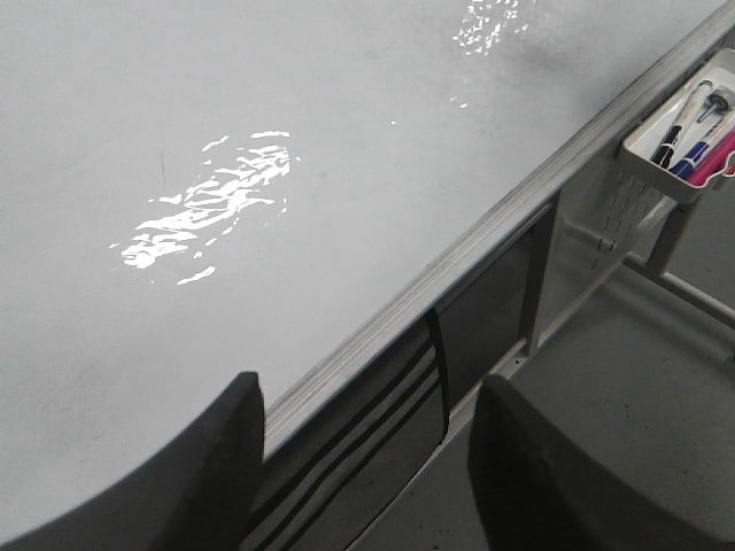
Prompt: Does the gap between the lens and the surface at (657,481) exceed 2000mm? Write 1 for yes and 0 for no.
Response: 0

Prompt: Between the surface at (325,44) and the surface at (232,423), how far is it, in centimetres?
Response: 24.2cm

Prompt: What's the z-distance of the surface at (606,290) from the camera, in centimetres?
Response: 124.5cm

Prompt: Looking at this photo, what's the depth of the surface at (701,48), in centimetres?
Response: 41.5cm

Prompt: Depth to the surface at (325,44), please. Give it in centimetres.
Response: 29.2cm

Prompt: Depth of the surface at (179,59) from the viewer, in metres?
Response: 0.257m

